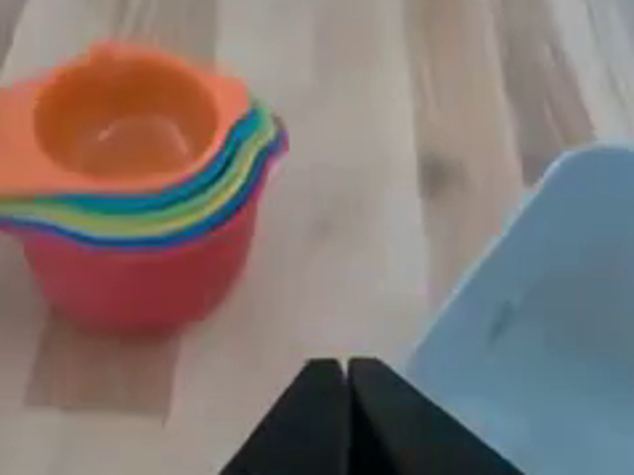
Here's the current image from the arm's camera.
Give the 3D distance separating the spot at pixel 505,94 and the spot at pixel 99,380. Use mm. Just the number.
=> 223
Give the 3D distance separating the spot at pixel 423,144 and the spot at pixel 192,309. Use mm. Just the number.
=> 133
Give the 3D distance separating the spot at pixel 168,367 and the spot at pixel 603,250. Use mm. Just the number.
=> 146
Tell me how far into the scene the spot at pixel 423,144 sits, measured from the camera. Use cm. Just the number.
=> 36.6
